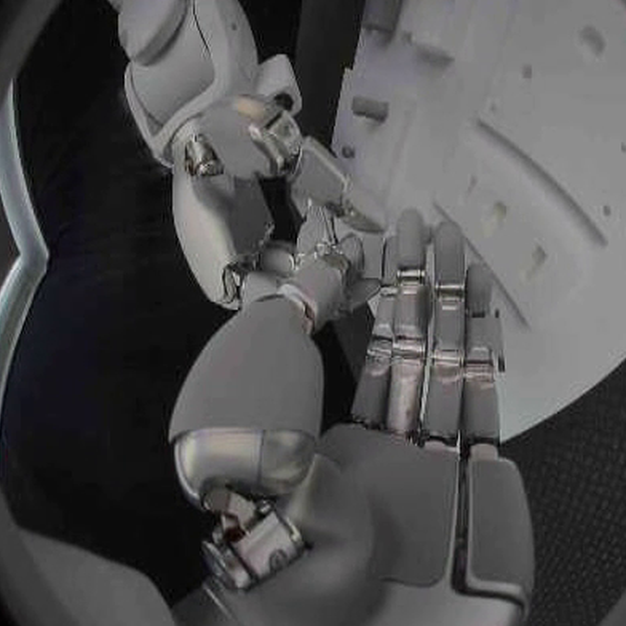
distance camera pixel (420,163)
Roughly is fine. about 16 cm
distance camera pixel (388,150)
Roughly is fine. about 19 cm
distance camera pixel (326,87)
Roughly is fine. about 29 cm
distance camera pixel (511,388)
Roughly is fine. about 11 cm
